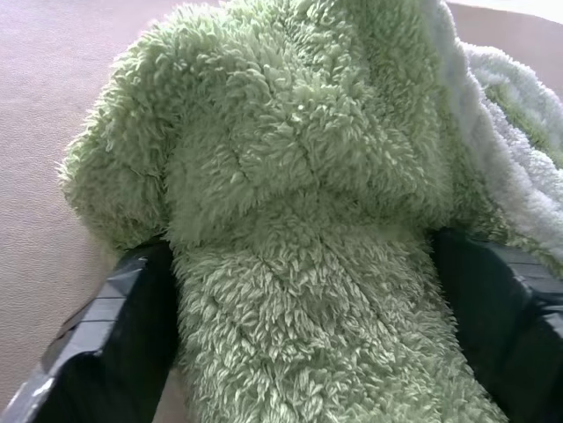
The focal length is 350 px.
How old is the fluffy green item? Can't tell from the photo.
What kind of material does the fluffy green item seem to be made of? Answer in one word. Fabric
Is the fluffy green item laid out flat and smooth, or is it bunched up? It is bunched up, with folds in it.
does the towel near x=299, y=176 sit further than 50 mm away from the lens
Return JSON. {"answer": true}
